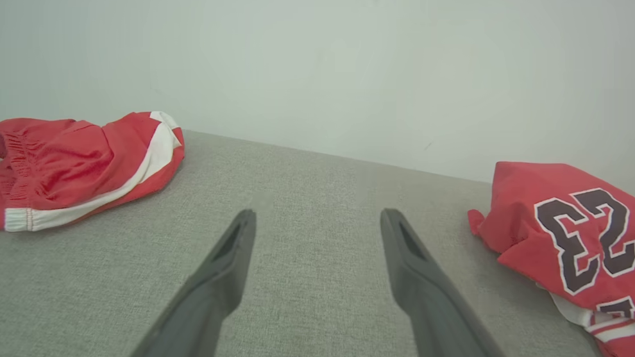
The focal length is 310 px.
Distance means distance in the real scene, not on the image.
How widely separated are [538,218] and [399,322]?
0.143 metres

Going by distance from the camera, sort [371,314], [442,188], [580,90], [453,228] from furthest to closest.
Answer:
1. [580,90]
2. [442,188]
3. [453,228]
4. [371,314]

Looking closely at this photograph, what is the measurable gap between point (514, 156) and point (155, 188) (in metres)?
0.713

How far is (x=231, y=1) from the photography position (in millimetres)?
582

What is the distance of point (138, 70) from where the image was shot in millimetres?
626

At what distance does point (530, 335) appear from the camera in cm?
23.5

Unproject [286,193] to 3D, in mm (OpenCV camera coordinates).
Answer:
(-35, 17, 351)

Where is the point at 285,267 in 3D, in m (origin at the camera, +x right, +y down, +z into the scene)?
(-0.026, 0.074, 0.251)

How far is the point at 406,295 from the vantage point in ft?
0.271

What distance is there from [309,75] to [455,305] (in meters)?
0.608

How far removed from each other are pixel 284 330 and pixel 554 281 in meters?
0.213

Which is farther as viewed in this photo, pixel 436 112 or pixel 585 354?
pixel 436 112

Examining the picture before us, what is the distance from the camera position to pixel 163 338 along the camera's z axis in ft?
0.197

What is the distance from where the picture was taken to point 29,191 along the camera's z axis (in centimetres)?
23.6

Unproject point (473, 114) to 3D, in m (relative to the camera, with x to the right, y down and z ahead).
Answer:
(0.322, -0.133, 0.658)

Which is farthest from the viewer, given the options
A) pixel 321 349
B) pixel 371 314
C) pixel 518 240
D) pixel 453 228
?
pixel 453 228

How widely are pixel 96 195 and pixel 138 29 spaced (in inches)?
18.66

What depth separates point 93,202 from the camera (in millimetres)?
258

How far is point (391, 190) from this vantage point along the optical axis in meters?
0.404

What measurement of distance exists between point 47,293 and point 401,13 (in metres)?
0.640

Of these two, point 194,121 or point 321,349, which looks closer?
point 321,349

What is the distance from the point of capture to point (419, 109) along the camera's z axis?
654mm

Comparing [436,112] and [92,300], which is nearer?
[92,300]
